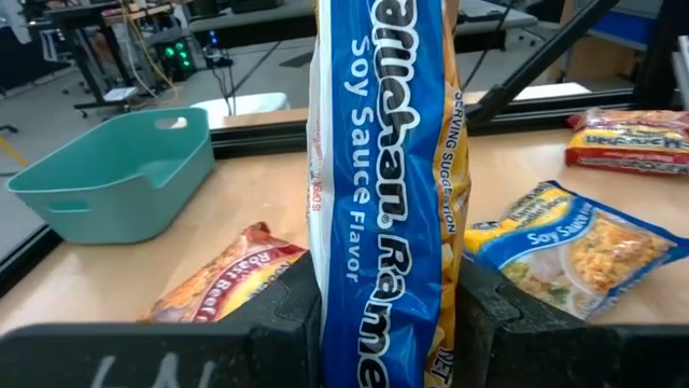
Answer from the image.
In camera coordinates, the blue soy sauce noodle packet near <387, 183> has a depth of 3 in.
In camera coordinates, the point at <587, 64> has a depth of 102 in.
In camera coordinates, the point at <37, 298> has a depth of 12 in.
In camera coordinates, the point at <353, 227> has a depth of 3 in.
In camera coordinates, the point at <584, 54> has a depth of 101 in.
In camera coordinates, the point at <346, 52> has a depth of 3 in.
